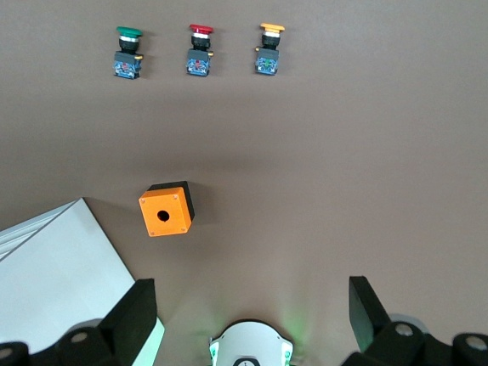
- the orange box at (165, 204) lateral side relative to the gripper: left
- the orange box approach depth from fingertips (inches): 16.0
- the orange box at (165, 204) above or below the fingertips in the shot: above
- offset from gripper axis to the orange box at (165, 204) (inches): 6.9 left, 2.3 down
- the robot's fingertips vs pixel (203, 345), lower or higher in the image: higher
